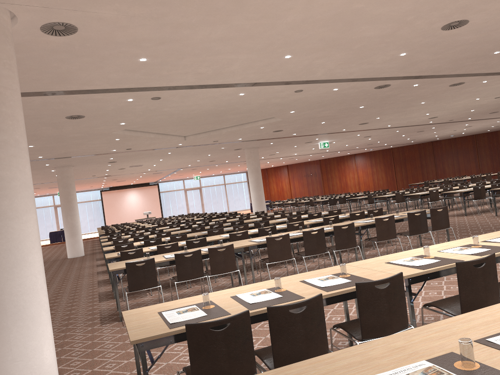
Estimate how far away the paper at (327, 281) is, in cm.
388.9
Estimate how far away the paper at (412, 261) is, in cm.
420.7
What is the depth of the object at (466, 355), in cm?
187.7
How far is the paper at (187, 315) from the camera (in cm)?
341.5
